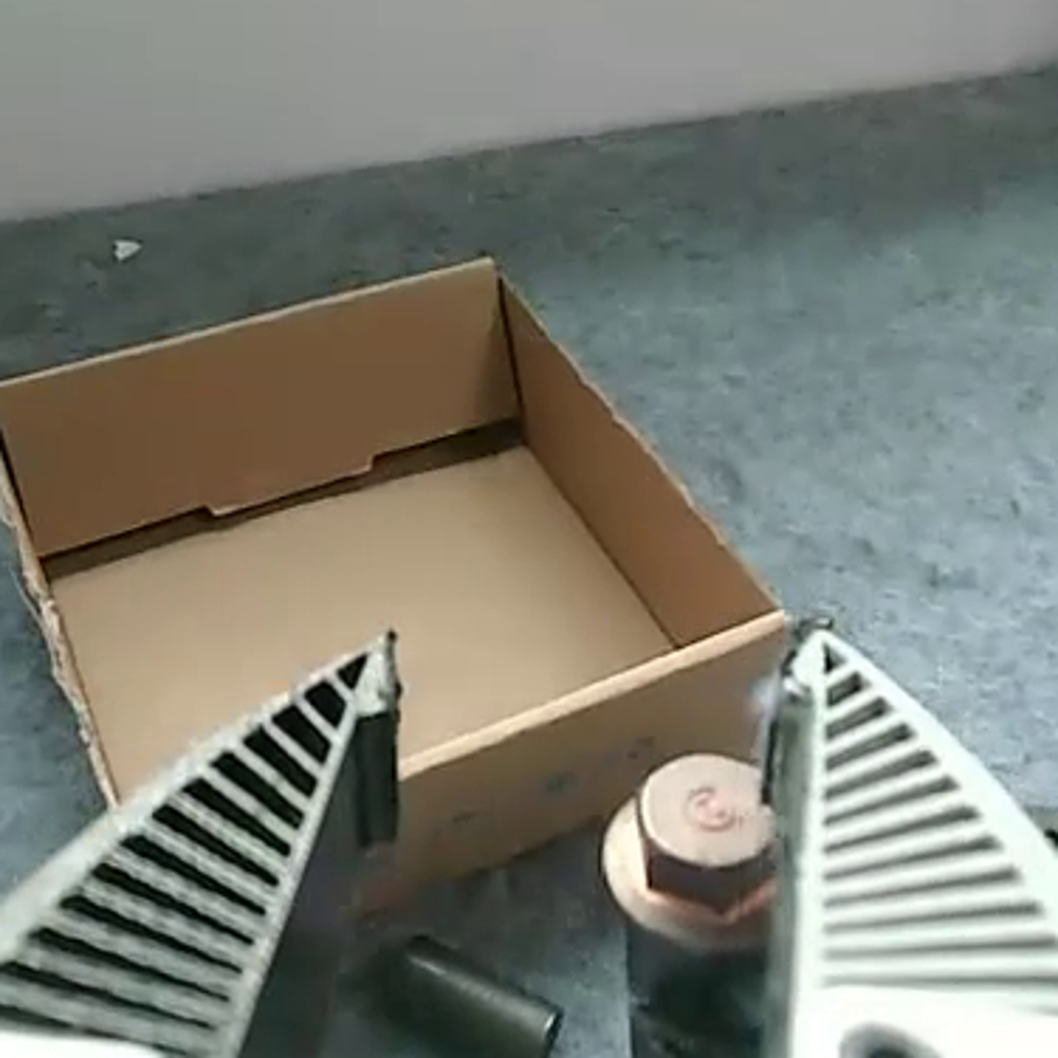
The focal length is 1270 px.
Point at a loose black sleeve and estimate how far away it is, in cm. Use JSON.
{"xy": [475, 1005], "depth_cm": 25.8}
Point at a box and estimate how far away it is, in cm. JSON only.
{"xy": [667, 689], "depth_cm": 27.8}
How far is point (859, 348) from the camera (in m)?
0.442
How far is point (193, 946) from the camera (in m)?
0.090
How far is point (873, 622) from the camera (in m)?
0.353
